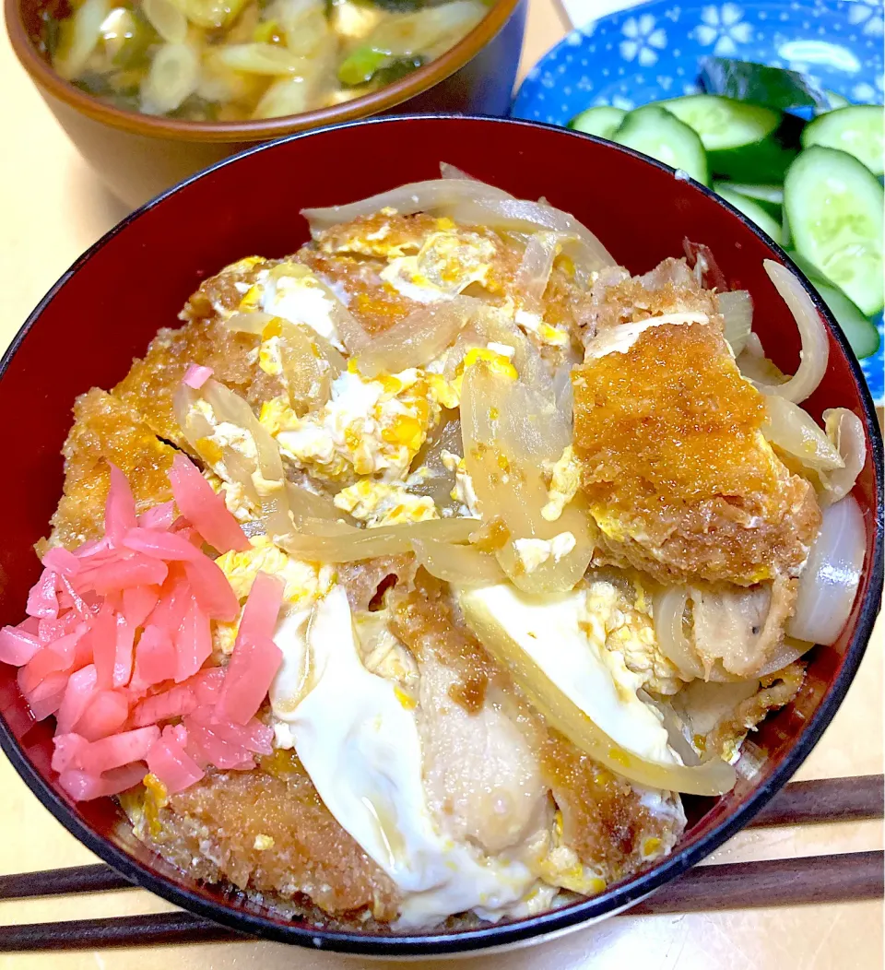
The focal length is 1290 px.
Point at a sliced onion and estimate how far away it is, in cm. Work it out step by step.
Pixel: (467, 210)
Endpoints: (301, 210), (609, 254)
Size in pixels = √((609 - 301)² + (254 - 210)²) = 311 px
Physical size ≈ 6.1 cm
Depth = focal length × physical size / size in pixels = 1290 × 6.1 / 311 = 25.3 cm
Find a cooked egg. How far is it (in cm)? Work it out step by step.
Pixel: (379, 772)
Endpoints: (286, 627), (492, 917)
Size in pixels = √((492 - 286)² + (917 - 627)²) = 356 px
Physical size ≈ 5.8 cm
Depth = focal length × physical size / size in pixels = 1290 × 5.8 / 356 = 21.0 cm
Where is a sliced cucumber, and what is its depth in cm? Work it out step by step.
Pixel: (838, 221)
Endpoints: (812, 147), (872, 314)
Size in pixels = √((872 - 812)² + (314 - 147)²) = 177 px
Physical size ≈ 4.2 cm
Depth = focal length × physical size / size in pixels = 1290 × 4.2 / 177 = 30.6 cm
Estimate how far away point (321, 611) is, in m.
0.218
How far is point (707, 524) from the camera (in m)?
0.203
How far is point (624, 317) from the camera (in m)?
0.229
